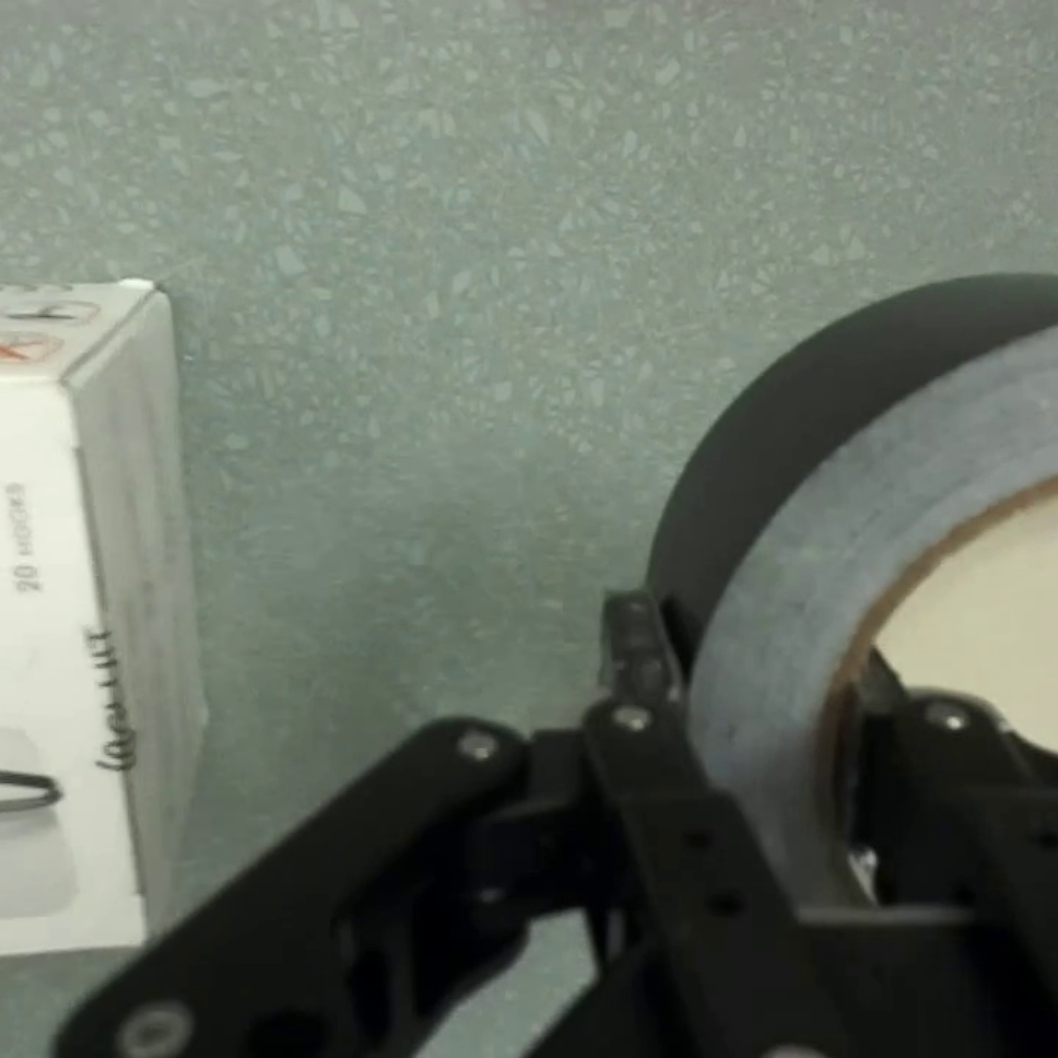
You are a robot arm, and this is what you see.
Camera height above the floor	11.2 inches
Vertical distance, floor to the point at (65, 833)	3.7 inches
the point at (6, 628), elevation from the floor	3.6 inches
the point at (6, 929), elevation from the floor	3.7 inches
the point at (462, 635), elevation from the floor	0.0 inches
